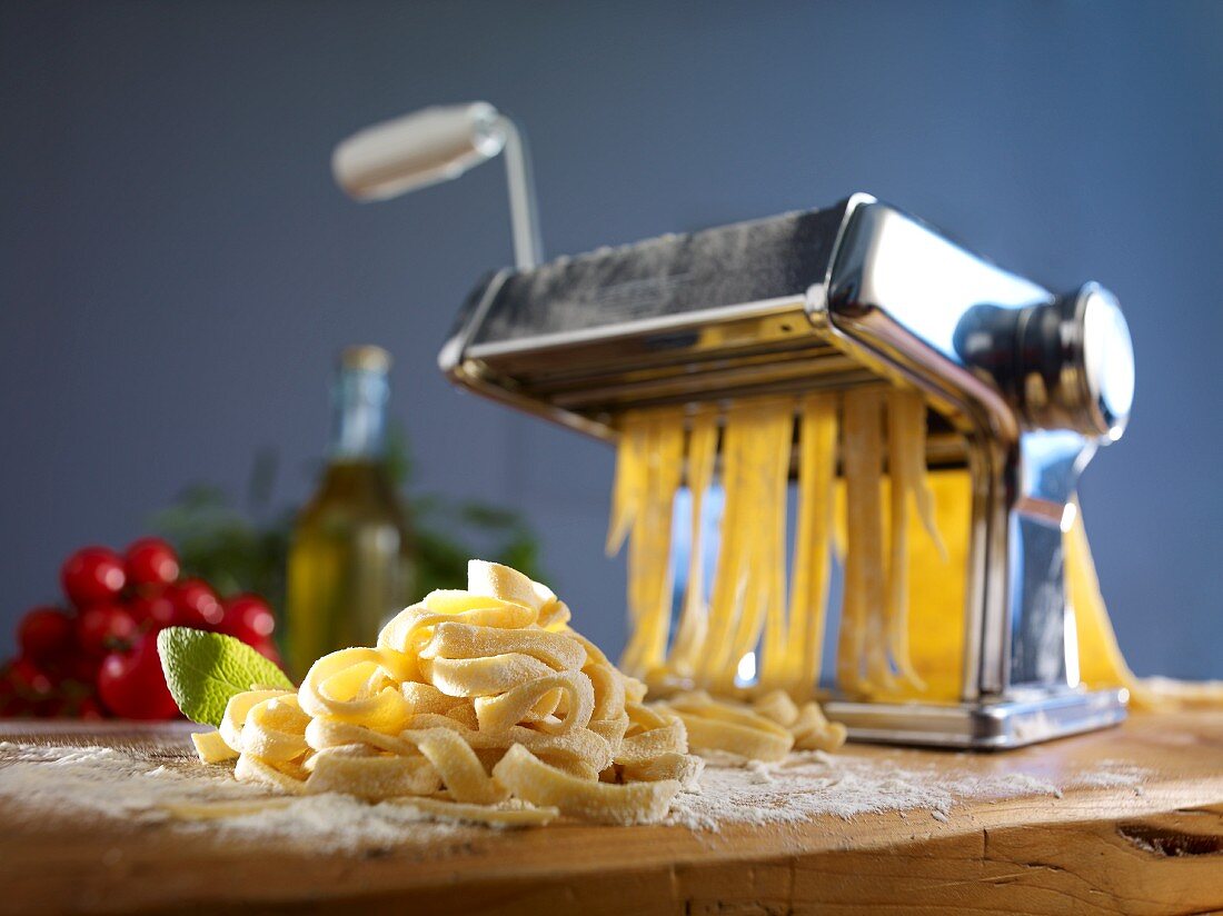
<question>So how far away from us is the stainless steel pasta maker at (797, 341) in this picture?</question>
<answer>About 0.576 m</answer>
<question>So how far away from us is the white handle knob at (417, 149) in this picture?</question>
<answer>About 0.793 m</answer>
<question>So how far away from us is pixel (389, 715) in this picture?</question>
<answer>About 0.456 m</answer>
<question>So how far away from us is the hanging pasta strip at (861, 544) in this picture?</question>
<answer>About 0.610 m</answer>
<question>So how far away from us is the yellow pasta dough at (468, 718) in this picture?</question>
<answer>About 0.458 m</answer>
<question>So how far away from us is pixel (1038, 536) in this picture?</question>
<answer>About 0.618 m</answer>
